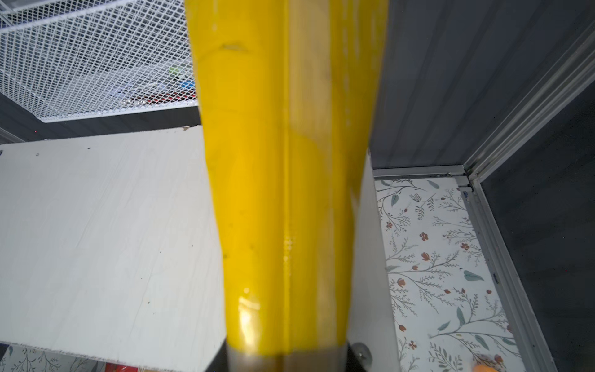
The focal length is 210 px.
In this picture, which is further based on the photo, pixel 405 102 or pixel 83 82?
pixel 405 102

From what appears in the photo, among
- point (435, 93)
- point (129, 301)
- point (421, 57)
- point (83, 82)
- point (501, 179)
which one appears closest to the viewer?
point (129, 301)

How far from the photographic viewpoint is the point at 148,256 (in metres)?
0.17

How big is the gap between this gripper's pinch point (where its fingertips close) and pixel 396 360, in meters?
0.08

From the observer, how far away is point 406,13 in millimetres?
273

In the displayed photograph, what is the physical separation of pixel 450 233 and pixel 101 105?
2.129 ft

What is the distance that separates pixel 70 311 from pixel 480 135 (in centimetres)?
67.5

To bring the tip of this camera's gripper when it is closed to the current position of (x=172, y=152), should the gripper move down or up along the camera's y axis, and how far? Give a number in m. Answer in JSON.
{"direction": "up", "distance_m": 0.080}

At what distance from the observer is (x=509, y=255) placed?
0.44m

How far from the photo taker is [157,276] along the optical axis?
163 mm

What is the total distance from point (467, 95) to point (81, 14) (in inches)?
20.86

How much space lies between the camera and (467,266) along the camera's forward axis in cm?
41.2

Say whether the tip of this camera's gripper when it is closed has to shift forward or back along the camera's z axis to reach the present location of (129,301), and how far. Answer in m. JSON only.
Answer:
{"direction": "forward", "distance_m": 0.064}

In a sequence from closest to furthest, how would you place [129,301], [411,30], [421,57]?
1. [129,301]
2. [411,30]
3. [421,57]

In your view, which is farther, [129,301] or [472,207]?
[472,207]

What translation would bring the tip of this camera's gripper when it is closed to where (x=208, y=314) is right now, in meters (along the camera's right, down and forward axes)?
(-0.053, 0.035, 0.049)

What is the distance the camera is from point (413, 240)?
1.484 ft

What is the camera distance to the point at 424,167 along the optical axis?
537 millimetres

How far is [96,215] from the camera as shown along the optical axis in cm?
20.4

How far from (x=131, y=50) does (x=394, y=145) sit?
0.49 meters

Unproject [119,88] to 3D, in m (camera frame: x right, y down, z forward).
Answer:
(-0.202, -0.105, 0.251)

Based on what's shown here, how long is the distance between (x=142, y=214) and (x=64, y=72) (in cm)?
19.2

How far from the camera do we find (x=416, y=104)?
0.39m

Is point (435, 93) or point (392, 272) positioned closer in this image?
point (435, 93)

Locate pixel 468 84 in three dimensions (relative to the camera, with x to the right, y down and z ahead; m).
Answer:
(0.305, -0.153, 0.348)

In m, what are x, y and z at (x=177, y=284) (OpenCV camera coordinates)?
(-0.082, 0.073, 0.157)

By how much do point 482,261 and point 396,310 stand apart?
0.637 feet
